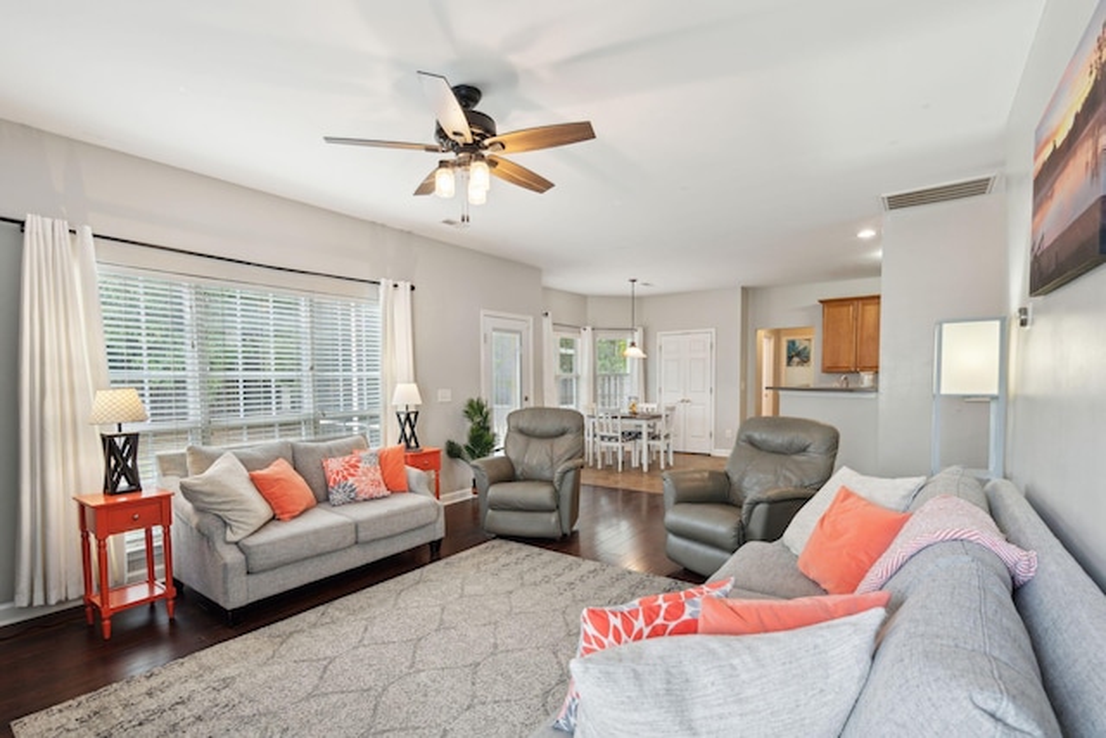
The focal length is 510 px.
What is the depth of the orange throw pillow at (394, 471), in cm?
385.2
